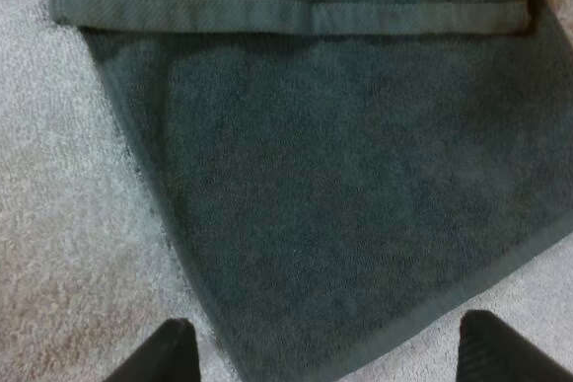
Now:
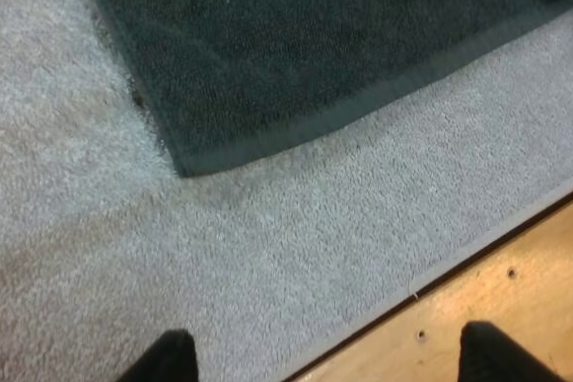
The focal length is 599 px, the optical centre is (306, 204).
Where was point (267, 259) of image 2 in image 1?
out of view
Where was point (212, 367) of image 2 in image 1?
out of view
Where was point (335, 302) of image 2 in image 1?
out of view
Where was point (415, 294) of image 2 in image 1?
out of view
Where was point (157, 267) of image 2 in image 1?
out of view
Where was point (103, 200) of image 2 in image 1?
out of view
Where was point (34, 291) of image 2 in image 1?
out of view
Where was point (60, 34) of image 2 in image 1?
[159, 297]
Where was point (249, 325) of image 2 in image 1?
out of view
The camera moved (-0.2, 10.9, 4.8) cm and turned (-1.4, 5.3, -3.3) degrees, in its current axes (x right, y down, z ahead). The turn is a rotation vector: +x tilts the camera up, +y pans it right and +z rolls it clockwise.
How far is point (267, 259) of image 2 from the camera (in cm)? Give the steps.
Match in image 1: out of view, so can't triangulate
Estimated depth ≈ 28.9 cm
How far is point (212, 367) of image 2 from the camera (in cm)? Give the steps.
Match in image 1: out of view, so can't triangulate
Estimated depth ≈ 27.5 cm
